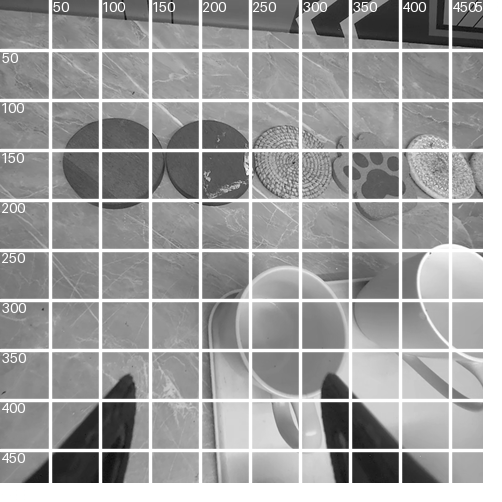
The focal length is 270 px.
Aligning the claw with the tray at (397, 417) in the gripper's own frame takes 0.168 metres right and 0.184 metres down.
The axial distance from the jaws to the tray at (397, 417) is 0.102 metres.
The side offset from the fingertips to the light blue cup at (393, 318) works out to 0.143 metres right.
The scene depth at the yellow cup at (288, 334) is 0.268 metres.
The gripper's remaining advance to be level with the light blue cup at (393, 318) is 0.116 metres.
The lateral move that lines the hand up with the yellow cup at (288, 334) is 0.060 metres right.
